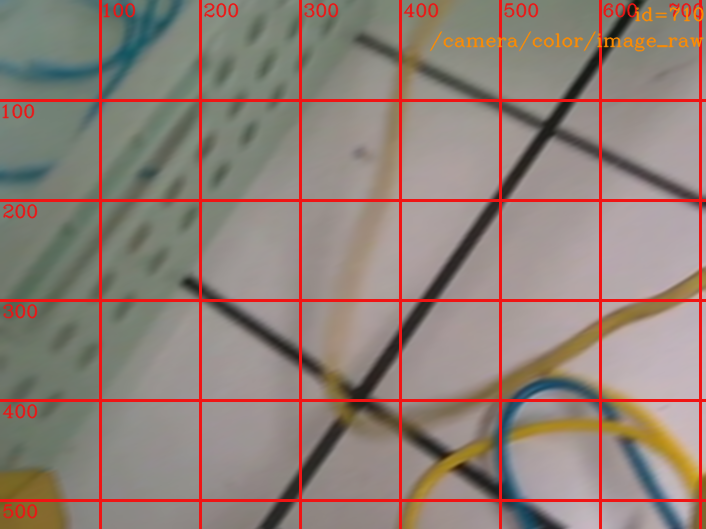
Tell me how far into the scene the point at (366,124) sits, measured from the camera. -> 25.4 cm.
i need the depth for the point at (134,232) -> 19.7 cm.
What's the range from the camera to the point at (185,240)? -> 22.6 cm.
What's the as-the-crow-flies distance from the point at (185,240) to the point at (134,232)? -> 3.0 cm.
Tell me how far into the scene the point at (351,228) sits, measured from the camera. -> 23.9 cm.
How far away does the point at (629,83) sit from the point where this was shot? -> 24.7 cm.
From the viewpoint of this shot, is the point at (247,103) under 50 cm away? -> Yes.
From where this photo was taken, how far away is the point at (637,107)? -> 24.3 cm.
